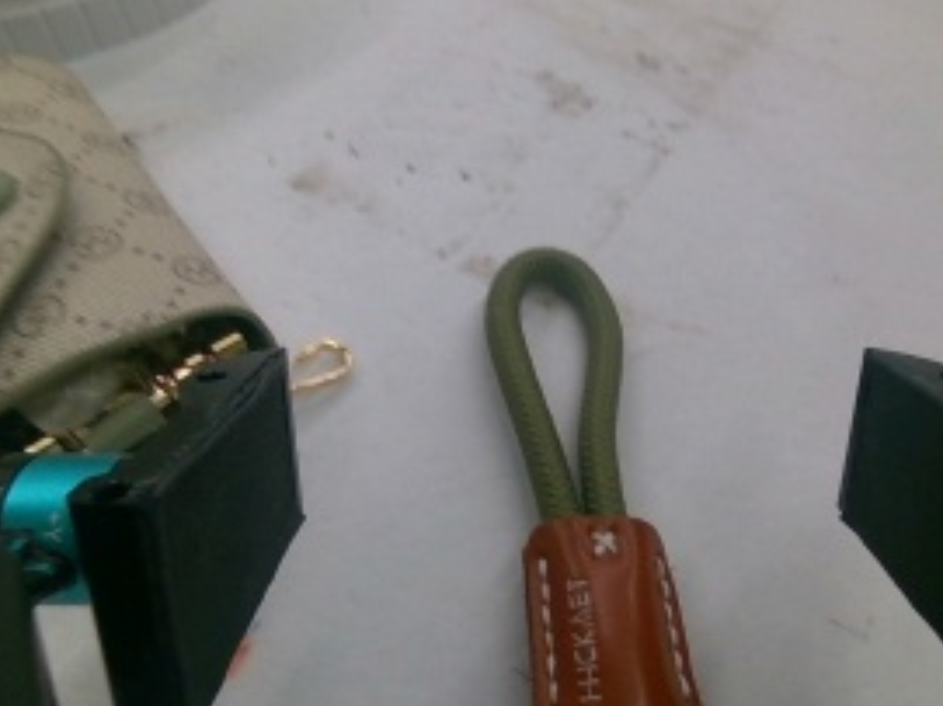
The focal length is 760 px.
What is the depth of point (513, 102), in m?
0.21
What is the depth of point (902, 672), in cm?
12.2
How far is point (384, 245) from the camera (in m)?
0.17
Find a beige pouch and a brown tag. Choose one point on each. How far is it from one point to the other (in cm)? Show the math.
Beige pouch: at (29, 290), depth ≈ 12.6 cm
Brown tag: at (610, 648), depth ≈ 10.7 cm
Offset across the image ≈ 10.9 cm
Depth offset = 12.6 - 10.7 = 1.9 cm
Total distance = sqrt(offset across the image^2 + depth offset^2) = sqrt(10.9^2 + 1.9^2) = 11.1 cm
